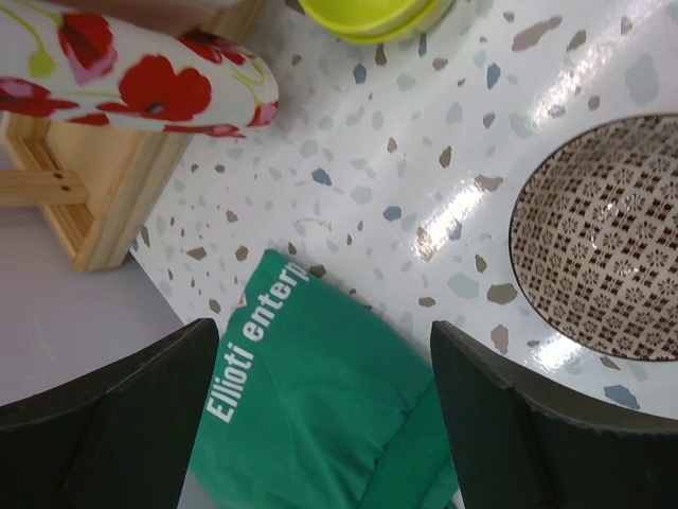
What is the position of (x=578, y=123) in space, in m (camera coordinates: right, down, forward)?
(0.148, -0.085, 0.260)

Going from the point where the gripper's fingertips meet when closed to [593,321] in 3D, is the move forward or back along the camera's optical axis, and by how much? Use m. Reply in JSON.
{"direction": "forward", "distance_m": 0.075}

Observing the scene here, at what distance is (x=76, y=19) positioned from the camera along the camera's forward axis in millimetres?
194

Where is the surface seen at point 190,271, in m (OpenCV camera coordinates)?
(-0.177, 0.016, 0.468)

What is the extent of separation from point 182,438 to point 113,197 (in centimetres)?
39.3

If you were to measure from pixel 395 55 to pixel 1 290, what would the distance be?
455 millimetres

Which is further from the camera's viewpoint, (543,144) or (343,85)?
(343,85)

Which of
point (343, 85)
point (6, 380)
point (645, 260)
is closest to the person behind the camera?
point (645, 260)

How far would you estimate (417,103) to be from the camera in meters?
0.309

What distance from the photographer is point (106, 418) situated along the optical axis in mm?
77

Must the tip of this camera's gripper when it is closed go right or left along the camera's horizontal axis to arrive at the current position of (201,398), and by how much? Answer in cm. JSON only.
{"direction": "left", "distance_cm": 3.7}

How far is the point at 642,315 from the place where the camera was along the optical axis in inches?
8.74

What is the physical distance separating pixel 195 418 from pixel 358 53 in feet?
0.977

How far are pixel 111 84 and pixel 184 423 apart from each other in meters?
0.184

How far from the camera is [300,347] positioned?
32.5cm

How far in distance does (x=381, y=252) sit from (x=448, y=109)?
0.121 meters

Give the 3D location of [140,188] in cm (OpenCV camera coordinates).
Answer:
(-22.2, -7.5, 44.4)

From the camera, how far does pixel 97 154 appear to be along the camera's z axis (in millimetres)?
512

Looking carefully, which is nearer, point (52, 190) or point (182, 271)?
point (182, 271)

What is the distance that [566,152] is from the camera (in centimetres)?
20.3

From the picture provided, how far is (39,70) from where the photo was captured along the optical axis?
18.7 centimetres

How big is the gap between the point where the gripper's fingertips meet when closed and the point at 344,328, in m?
0.185

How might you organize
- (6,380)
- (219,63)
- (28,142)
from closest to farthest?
(219,63) → (6,380) → (28,142)

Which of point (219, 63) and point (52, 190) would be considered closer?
point (219, 63)

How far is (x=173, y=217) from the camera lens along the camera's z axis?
1.535ft

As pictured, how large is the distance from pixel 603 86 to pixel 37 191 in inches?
23.01

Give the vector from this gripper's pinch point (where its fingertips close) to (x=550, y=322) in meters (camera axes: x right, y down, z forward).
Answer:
(0.118, 0.010, 0.072)
